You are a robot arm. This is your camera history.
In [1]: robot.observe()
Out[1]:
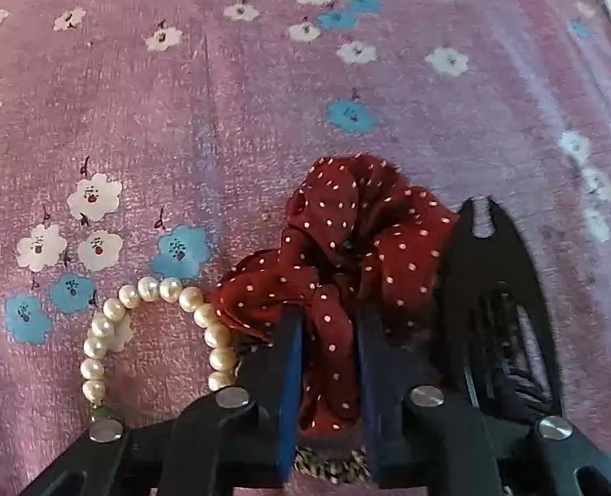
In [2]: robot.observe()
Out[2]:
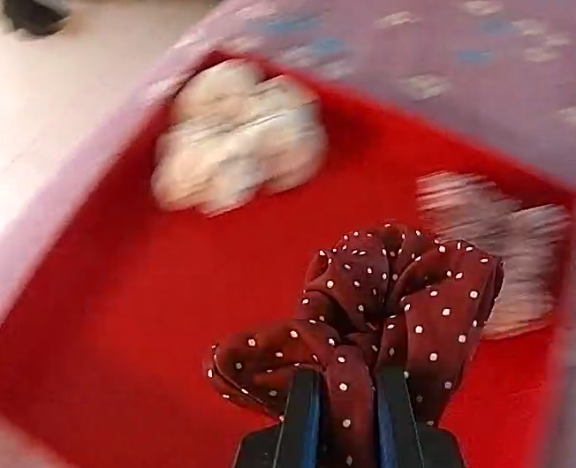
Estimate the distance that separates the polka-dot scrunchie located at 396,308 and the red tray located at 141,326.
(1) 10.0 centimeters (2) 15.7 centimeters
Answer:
(2)
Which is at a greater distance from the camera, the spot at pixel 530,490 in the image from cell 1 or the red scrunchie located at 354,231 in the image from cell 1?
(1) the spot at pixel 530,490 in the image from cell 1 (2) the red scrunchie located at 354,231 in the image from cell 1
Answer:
(2)
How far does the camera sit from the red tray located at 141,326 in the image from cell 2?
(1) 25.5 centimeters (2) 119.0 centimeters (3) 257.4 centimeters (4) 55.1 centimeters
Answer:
(1)
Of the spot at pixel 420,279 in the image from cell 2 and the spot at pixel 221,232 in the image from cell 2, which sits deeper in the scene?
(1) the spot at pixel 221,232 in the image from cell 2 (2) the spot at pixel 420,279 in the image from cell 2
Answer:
(1)
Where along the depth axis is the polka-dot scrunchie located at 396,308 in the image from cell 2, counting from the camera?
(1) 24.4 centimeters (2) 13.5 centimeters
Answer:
(2)
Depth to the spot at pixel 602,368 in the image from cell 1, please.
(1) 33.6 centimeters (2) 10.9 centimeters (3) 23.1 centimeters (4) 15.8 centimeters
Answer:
(4)
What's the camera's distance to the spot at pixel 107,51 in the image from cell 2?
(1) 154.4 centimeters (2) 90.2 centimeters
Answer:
(1)
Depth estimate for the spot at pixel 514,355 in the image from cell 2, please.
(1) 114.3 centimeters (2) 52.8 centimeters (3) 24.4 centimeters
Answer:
(3)
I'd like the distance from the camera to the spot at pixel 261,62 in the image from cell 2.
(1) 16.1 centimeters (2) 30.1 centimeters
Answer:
(2)
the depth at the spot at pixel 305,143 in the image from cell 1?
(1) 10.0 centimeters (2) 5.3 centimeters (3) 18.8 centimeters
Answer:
(3)
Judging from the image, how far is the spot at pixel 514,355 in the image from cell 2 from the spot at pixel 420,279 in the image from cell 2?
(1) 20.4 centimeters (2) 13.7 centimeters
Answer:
(2)
